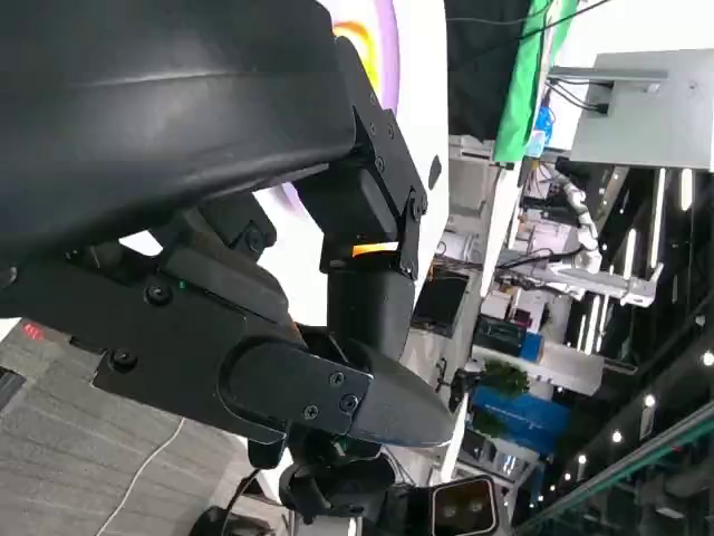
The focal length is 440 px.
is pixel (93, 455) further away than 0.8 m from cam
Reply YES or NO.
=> YES
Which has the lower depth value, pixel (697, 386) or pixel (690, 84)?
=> Pixel (690, 84)
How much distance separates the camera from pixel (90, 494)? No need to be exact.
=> Approx. 1.2 m
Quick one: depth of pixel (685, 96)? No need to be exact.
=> Approx. 1.3 m
